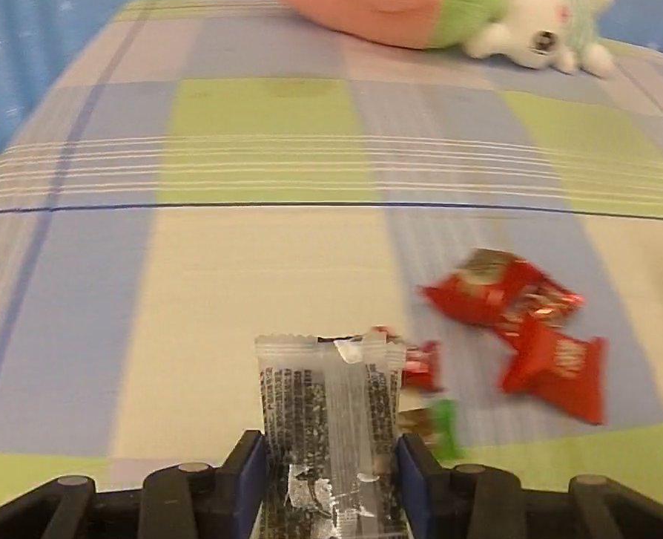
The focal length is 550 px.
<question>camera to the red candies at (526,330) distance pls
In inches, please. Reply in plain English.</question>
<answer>Depth: 10.4 inches.</answer>
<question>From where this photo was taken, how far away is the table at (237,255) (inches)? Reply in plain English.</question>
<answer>It's 12.7 inches away.</answer>
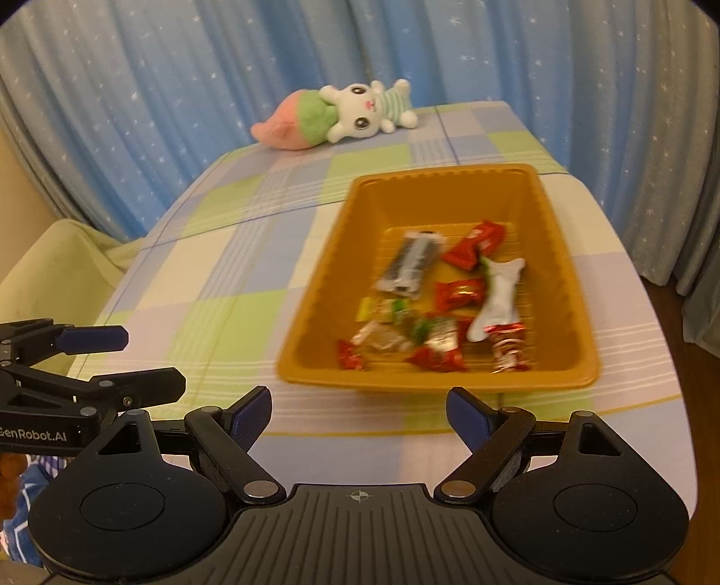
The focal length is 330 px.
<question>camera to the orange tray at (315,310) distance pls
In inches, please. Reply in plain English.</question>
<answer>Depth: 10.5 inches.</answer>
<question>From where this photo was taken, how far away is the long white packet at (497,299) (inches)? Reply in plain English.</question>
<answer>It's 10.4 inches away.</answer>
